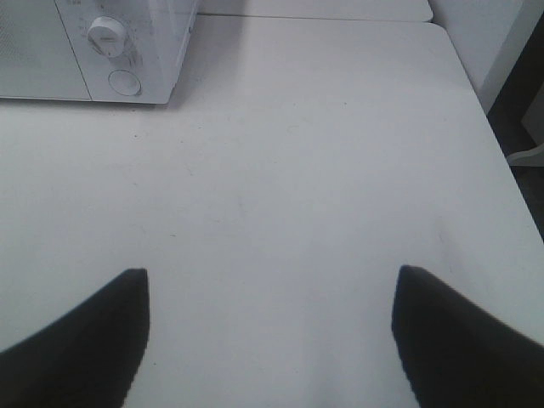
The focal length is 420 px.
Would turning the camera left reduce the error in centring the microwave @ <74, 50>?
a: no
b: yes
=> b
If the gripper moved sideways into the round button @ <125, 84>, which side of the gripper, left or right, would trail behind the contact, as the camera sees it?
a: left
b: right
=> b
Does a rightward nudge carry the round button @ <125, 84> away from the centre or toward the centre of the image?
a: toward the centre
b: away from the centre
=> a
